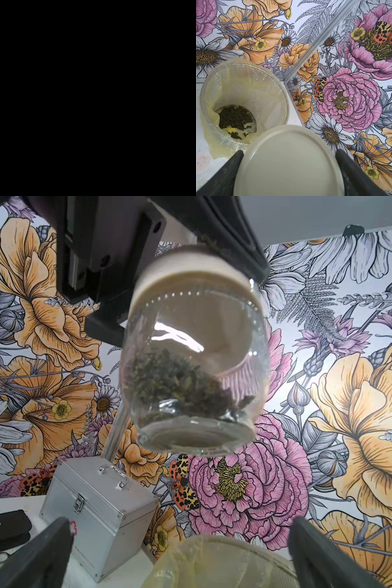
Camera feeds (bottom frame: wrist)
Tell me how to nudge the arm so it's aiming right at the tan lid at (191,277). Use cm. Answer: right 0.4 cm, up 9.0 cm
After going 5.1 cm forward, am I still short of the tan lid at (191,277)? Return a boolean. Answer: false
